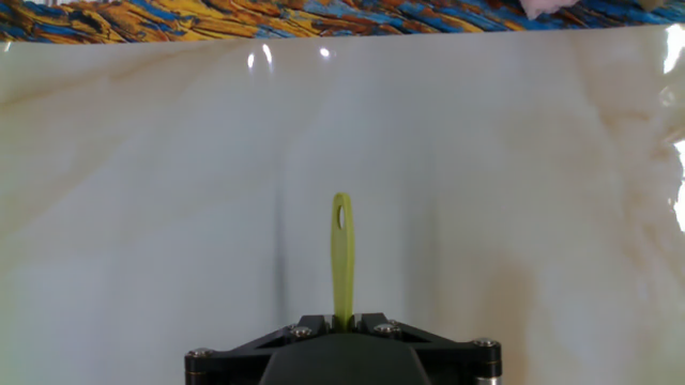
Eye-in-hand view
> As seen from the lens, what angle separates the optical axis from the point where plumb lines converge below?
15°
